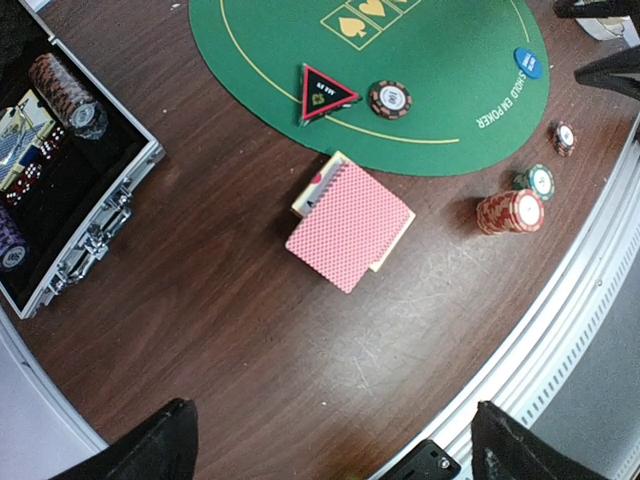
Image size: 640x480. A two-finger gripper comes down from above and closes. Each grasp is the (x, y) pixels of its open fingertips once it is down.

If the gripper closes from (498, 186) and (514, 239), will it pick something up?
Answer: Yes

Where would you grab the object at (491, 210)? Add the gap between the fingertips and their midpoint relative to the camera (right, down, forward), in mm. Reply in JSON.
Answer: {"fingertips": [[500, 182], [513, 244]], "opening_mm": 63, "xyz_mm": [178, -37, 300]}

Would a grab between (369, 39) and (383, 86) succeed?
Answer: No

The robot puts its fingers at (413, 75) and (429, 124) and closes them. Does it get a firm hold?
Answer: No

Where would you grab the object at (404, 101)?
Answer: [[362, 83], [414, 121]]

